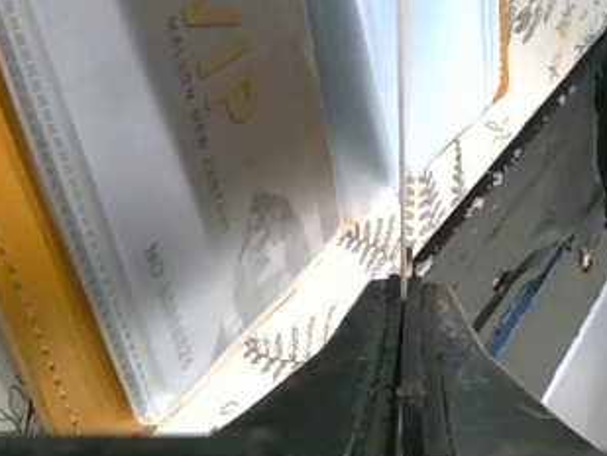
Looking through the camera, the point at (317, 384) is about 9.5 cm away.
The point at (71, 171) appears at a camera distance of 12.0 cm.
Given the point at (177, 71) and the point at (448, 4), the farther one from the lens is the point at (448, 4).
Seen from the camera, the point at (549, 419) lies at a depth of 8.3 cm.
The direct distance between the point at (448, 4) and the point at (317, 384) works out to 12.6 cm.
